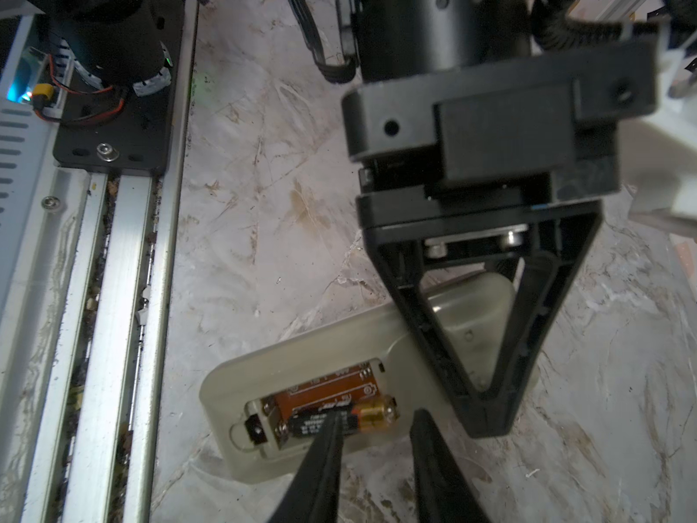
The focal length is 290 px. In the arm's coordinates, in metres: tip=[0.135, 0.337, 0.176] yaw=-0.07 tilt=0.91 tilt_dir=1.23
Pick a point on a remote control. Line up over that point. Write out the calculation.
Remote control: pixel (329, 358)
Spot straight below the gripper: (362, 422)
Gap right in the image: about -0.013 m
Gap up in the image: about 0.020 m
Image right, in the arm's axes = (cos(yaw), sin(yaw)) = (cos(-0.07), sin(-0.07)) = (0.998, -0.070)
Image up, in the arm's axes = (-sin(yaw), cos(yaw)) = (0.070, 0.998)
Move = gap right * image right + gap up * image up = -0.013 * (0.998, -0.070) + 0.020 * (0.070, 0.998) = (-0.012, 0.021) m
New position = tip + move = (0.135, 0.337) + (-0.012, 0.021) = (0.123, 0.358) m
Distance to move = sqrt((-0.012)^2 + 0.021^2) = 0.024 m
Lined up to begin with (within 0.02 m)? 0.024 >= 0.02, so no
